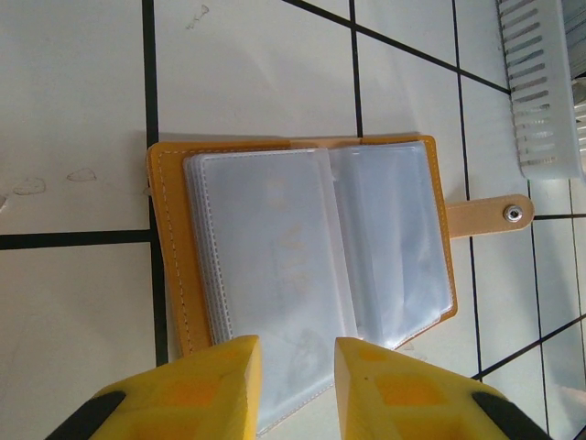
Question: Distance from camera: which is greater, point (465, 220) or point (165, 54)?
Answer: point (465, 220)

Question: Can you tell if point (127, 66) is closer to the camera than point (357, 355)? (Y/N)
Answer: N

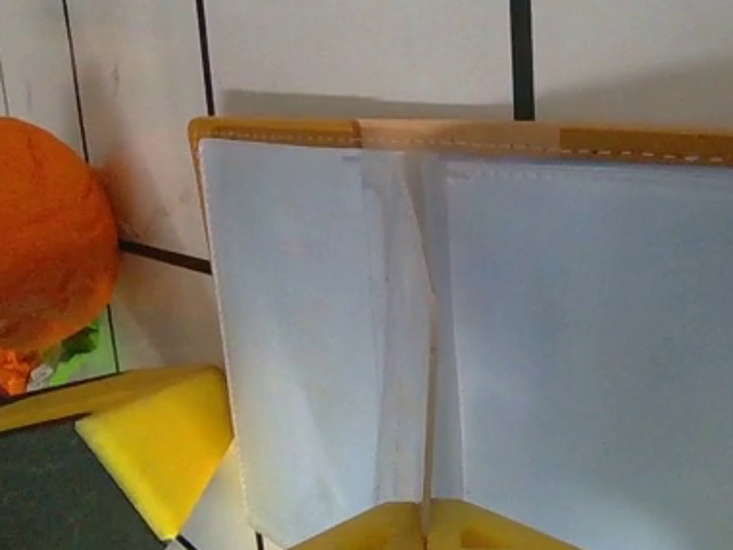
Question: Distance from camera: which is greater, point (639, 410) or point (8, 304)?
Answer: point (8, 304)

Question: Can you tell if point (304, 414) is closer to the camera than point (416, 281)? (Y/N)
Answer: N

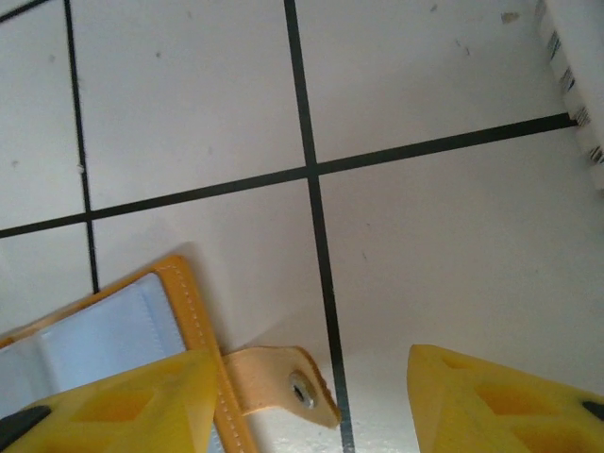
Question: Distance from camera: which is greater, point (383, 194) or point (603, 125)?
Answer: point (383, 194)

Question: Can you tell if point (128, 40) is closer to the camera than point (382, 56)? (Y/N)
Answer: N

